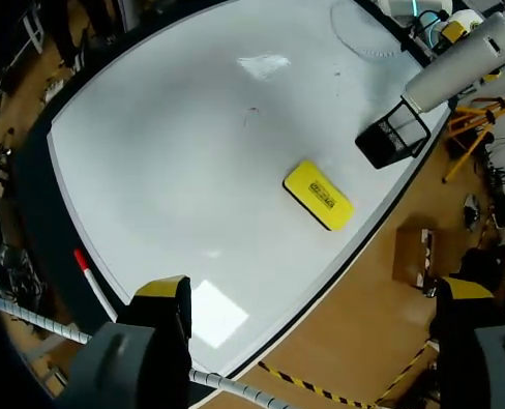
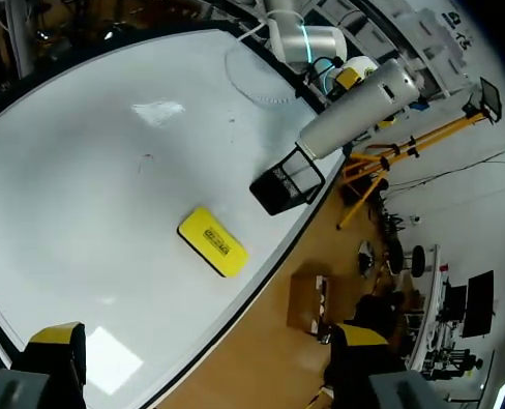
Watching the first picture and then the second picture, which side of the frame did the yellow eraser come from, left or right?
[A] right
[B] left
A
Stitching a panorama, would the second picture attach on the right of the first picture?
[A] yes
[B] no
A
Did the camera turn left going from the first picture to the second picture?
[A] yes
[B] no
B
